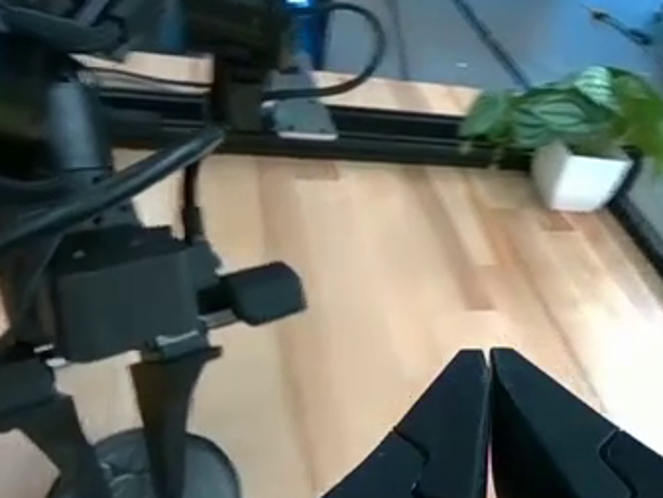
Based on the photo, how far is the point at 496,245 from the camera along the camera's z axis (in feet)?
1.82

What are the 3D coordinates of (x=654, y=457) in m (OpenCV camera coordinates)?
(0.035, 0.023, 0.064)

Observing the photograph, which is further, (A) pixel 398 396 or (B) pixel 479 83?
(B) pixel 479 83

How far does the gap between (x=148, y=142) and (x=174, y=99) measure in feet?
0.20

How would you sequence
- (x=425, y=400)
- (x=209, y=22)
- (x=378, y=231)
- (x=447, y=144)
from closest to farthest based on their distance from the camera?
(x=425, y=400) < (x=209, y=22) < (x=378, y=231) < (x=447, y=144)

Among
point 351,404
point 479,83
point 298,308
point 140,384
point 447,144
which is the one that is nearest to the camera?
point 140,384

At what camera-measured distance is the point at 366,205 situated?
57.2 centimetres

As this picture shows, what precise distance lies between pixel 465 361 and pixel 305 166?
514 mm

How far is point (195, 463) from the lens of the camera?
351 millimetres

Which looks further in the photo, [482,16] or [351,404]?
[482,16]

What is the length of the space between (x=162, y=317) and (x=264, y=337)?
18.7cm

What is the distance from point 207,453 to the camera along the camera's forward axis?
0.36m

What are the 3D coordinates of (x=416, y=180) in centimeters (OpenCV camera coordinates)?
(8.3, -6.6, 61.6)

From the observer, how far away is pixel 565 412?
0.08 metres

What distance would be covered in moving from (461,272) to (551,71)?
10.060ft

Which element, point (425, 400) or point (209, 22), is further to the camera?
point (209, 22)

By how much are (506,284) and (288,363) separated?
0.653 ft

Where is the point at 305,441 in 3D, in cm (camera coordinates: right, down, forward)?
(-1.4, 11.2, 37.7)

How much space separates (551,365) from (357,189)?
239 millimetres

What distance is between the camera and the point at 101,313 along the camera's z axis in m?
0.24

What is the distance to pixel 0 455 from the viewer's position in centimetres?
35.1

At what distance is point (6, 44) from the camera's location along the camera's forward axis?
0.810 feet

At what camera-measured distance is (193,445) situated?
1.184 feet
